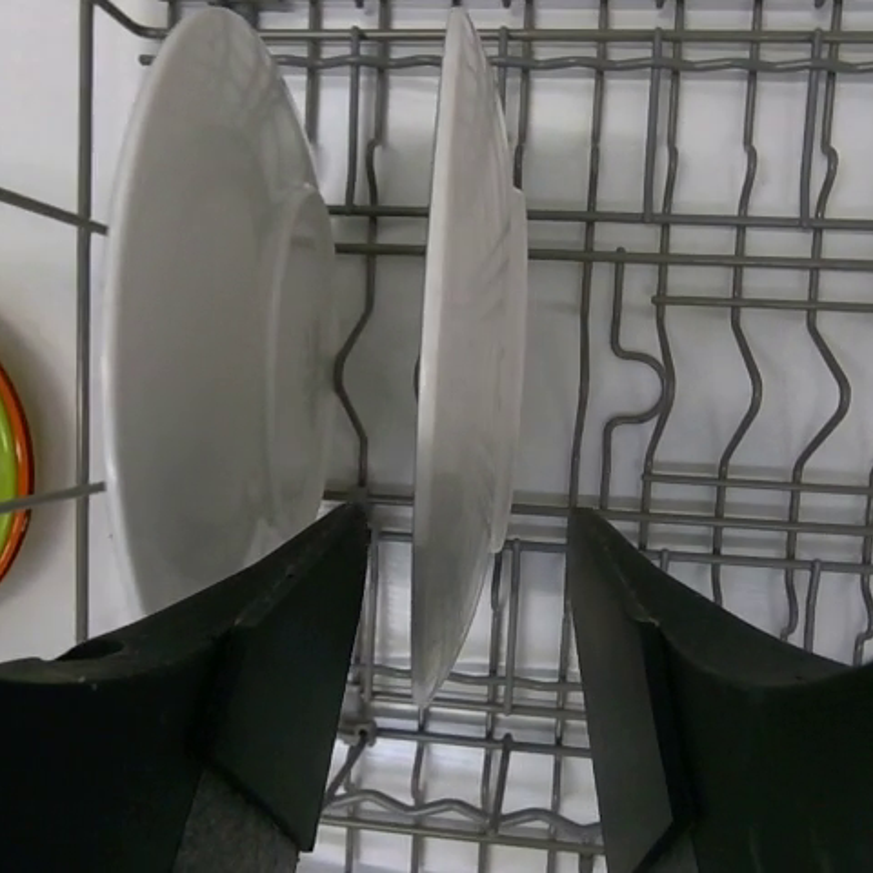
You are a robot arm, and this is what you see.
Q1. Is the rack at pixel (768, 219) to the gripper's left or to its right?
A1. Right

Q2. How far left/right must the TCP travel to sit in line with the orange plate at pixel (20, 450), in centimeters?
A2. 19.2 centimeters to the left

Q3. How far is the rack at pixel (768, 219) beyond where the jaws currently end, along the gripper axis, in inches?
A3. 6.3 inches

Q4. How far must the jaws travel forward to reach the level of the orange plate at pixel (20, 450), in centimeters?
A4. 10.2 centimeters

